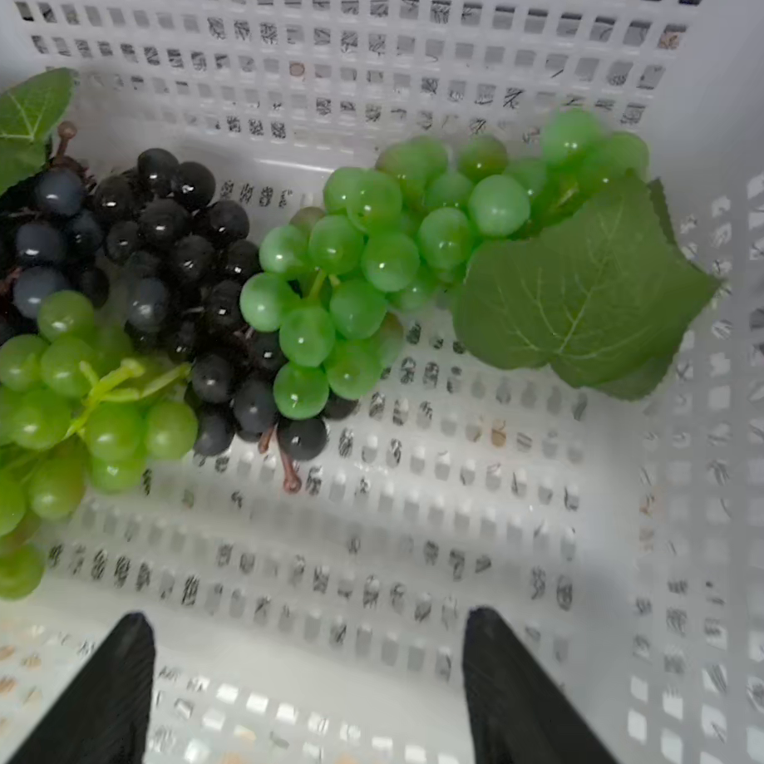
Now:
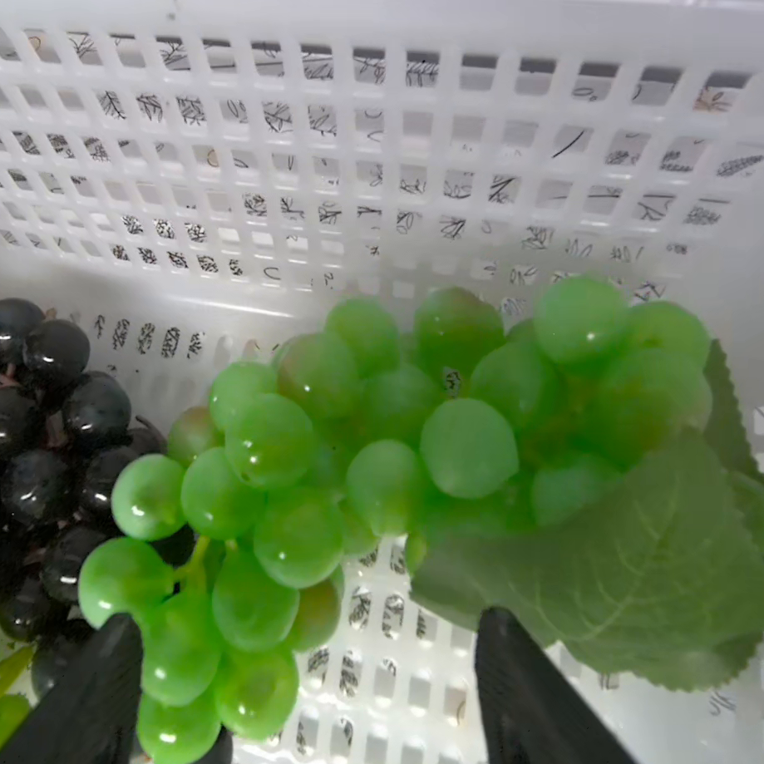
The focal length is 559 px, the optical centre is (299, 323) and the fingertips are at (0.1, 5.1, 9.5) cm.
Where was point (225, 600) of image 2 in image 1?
[339, 304]
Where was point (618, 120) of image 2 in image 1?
[597, 9]
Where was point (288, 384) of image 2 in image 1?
[386, 171]
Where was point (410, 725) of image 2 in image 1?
[441, 448]
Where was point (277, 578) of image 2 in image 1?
[376, 283]
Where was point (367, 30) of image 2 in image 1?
out of view
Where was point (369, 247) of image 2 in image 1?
[420, 125]
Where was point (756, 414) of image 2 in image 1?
[679, 223]
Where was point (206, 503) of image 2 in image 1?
[330, 242]
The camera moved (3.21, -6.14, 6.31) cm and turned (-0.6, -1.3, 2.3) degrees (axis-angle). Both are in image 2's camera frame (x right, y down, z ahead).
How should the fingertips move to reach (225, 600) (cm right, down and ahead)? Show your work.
In image 1: (339, 304)
Lens distortion: small
With the camera's turn undone = (339, 304) rotated by (0.6, 1.3, -2.3) degrees = (351, 296)
Shift in y = 296 - 600 = -304 px
Pixels from centre = 296 - 323 = -27 px
Depth = (focal length * move down - pixels from centre * move ahead) / shift = (559 * (-6.14) - (-27) * 6.31) / (-304) = (-3432.26 - (-170.37)) / (-304) = -3261.89 / (-304) = 10.7 cm
Right of the camera ≈ -1.4 cm
Down from the camera ≈ 5.0 cm
Offset = (right, down, depth) - fingertips = (-1.4, 5.0, 10.7) - (0.1, 5.1, 9.5) = (-1.5, -0.1, 1.2) cm
Between the fingers? maybe
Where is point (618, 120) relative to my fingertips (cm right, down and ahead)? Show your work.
In image 1: (597, 9)
Lens distortion: small, but non-square pixels can throw off triangulation
Depth by eye ≈ 11.5 cm
Right of the camera ≈ 6.6 cm
Down from the camera ≈ -3.9 cm
Offset = (right, down, depth) - fingertips = (6.6, -3.9, 11.5) - (0.1, 5.1, 9.5) = (6.5, -9.0, 2.0) cm
Between the fingers? no
